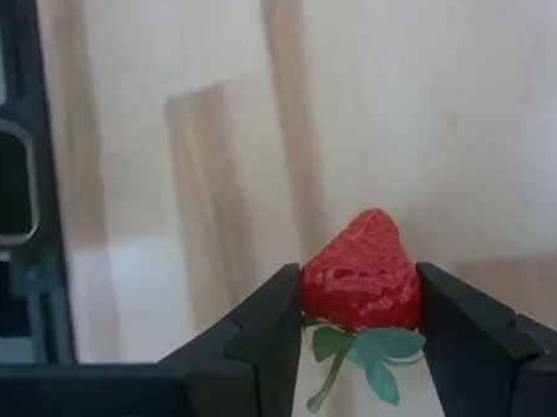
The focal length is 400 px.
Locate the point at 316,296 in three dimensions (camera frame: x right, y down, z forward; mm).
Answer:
(9, 20, 92)

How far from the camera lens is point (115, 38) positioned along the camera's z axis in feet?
0.54

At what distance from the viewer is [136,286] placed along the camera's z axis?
15.4 centimetres

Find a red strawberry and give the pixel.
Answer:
(358, 275)

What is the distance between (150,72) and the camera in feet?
0.52

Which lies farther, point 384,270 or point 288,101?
point 288,101

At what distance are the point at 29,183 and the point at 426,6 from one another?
0.498 ft

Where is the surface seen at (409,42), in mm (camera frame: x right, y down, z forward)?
(40, -51, 120)

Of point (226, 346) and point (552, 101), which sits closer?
point (226, 346)

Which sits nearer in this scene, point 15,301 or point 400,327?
point 400,327

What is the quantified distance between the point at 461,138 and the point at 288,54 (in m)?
0.06

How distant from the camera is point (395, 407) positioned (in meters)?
0.12

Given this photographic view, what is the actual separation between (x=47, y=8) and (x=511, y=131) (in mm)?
188

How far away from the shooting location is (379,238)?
3.89 inches

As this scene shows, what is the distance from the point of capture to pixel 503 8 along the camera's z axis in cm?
11.0

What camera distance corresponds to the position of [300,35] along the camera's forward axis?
0.439 ft

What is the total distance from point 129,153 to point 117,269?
44mm

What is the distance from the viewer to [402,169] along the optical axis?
0.12m
